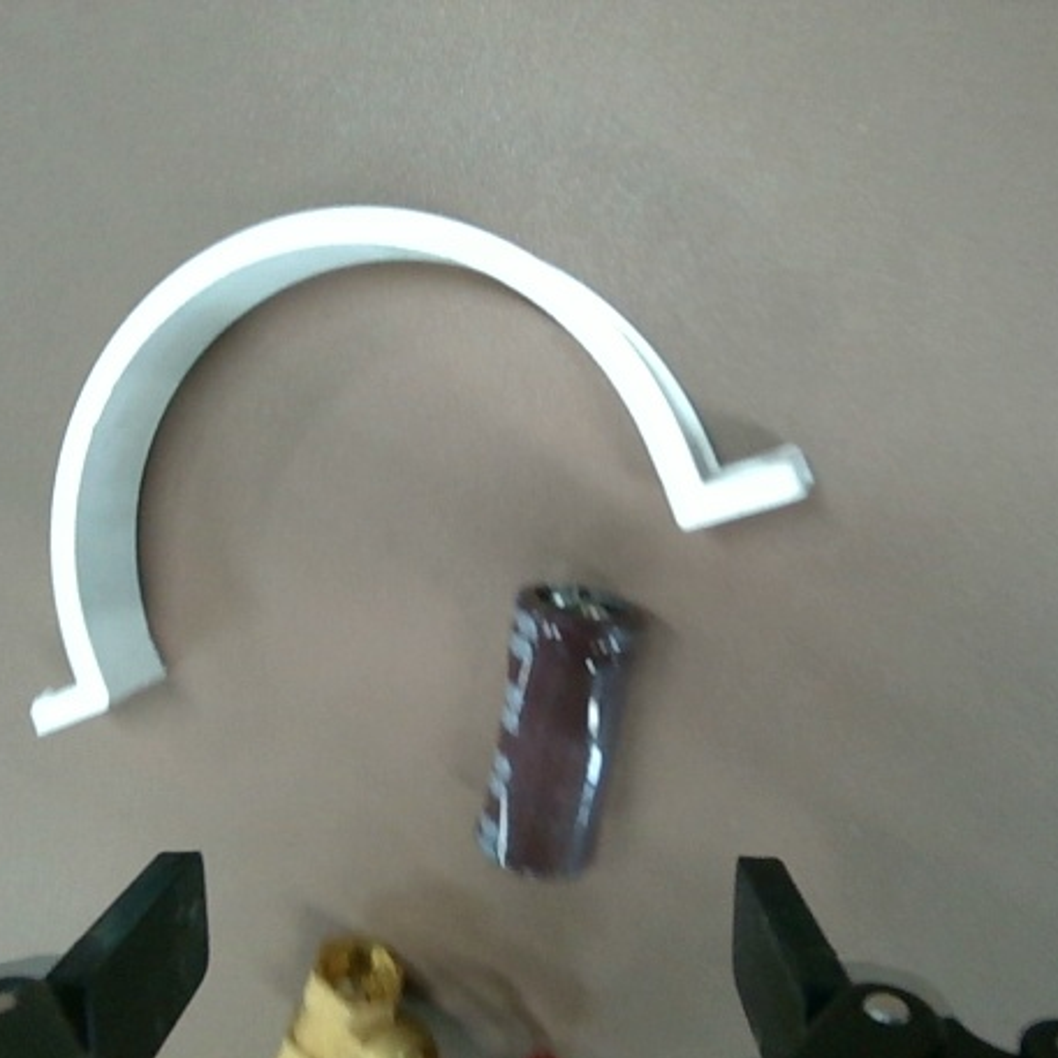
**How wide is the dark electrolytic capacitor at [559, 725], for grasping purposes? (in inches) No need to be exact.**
1

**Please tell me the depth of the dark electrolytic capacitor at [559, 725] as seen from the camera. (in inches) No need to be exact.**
8

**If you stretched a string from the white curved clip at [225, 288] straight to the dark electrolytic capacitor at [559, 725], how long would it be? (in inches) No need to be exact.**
5

